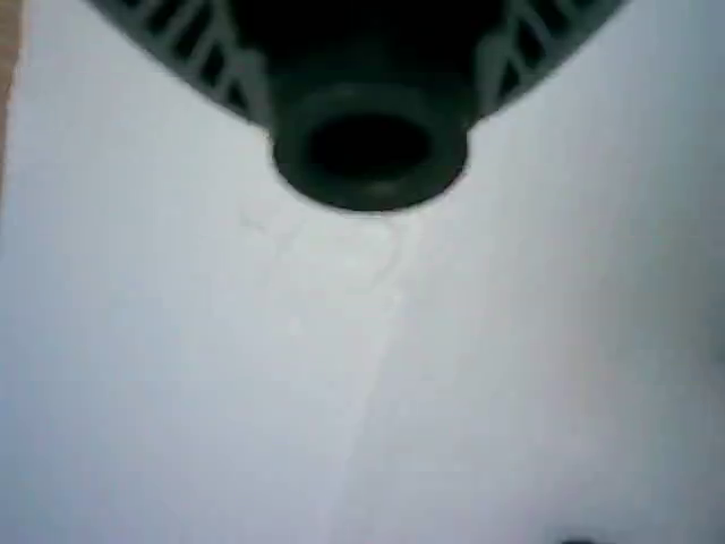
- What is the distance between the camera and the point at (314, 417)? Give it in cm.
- Approximately 26.9 cm.
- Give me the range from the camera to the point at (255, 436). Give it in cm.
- It's about 26.1 cm away.
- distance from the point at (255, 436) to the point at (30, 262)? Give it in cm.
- ~15.1 cm
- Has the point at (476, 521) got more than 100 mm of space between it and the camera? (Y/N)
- Y
